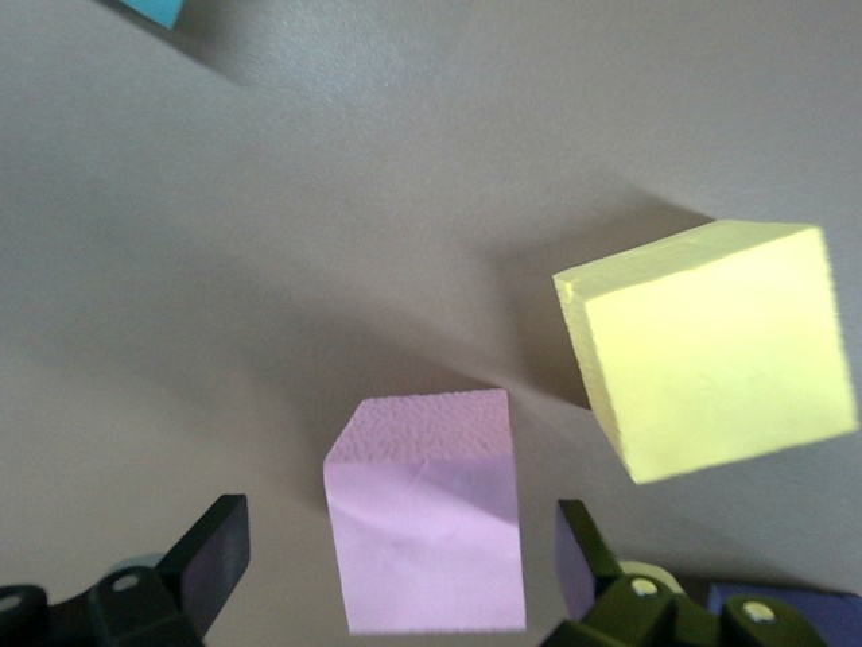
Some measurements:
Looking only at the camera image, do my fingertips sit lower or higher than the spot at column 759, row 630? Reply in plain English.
In the camera image, the fingertips appear higher than the spot at column 759, row 630.
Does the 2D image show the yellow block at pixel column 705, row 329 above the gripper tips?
Yes.
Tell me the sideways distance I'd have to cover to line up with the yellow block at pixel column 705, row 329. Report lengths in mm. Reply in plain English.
The off-center distance of the yellow block at pixel column 705, row 329 from the gripper centerline is 84 mm to the right.
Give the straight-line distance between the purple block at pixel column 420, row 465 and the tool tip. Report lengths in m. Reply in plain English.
From the end effector fingertips to the purple block at pixel column 420, row 465 it is 0.024 m.
